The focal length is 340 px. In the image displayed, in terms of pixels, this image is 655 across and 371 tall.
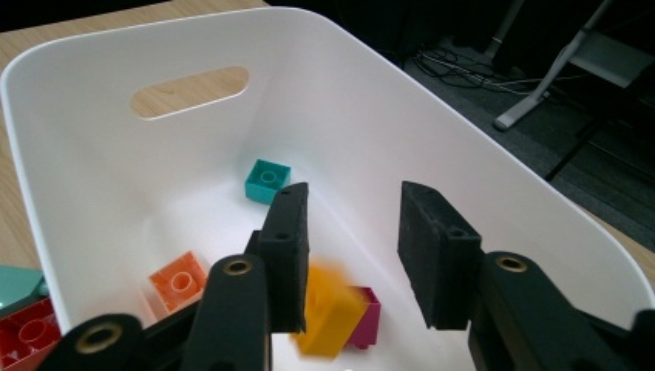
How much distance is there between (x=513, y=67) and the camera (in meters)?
1.962

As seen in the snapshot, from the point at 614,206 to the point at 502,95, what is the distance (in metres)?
0.778

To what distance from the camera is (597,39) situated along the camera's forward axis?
1.488 metres

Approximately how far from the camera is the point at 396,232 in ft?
0.859

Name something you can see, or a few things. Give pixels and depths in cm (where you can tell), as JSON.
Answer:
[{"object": "orange block", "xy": [178, 280], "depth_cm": 22.2}, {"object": "magenta block", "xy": [368, 317]}, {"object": "blurred yellow block", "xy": [328, 314]}, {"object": "teal block", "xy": [266, 180], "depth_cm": 29.5}]

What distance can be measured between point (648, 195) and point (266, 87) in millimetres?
1913

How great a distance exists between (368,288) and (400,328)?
3.8 centimetres

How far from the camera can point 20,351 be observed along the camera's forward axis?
0.635 feet

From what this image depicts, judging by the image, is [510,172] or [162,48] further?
[162,48]

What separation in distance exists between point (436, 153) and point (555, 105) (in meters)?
2.102

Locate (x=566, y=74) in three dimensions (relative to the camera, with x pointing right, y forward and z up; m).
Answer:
(1.289, 1.794, 0.595)

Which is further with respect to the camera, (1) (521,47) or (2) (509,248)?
(1) (521,47)

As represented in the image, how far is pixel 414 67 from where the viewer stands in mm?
1893

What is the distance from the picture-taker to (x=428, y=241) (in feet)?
0.260

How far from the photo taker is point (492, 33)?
203.6cm

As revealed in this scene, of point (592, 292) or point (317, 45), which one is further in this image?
point (317, 45)

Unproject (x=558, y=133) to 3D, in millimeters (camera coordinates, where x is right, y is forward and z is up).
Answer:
(1176, 1693, 262)

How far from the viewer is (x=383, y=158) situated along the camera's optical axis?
23.8cm
